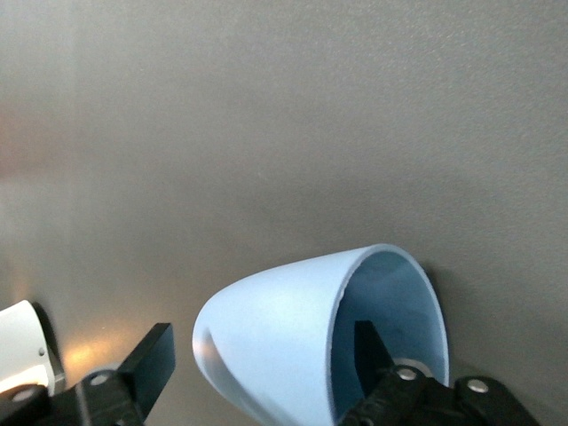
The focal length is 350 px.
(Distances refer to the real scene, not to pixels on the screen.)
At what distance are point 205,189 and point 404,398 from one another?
182mm

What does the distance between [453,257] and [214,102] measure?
0.552 feet

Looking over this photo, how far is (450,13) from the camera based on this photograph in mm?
132

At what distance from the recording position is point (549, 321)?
122mm

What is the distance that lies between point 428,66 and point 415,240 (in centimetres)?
7.3

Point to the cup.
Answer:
(284, 342)

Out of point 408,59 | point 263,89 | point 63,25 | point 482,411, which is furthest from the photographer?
point 63,25

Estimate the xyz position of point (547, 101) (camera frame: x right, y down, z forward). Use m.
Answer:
(0.089, -0.039, 0.116)

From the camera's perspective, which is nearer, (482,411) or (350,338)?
(482,411)

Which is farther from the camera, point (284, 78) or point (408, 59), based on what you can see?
point (284, 78)

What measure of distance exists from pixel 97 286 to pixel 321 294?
13.87 inches

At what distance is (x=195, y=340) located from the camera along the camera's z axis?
0.162 meters

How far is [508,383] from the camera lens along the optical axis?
132 mm

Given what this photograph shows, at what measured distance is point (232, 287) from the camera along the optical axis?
0.555ft

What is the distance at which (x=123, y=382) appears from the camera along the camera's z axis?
0.111 metres

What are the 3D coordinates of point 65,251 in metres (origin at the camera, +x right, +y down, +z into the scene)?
(-0.277, 0.044, 0.427)

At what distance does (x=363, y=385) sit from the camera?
0.445 feet

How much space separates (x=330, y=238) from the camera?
0.177m
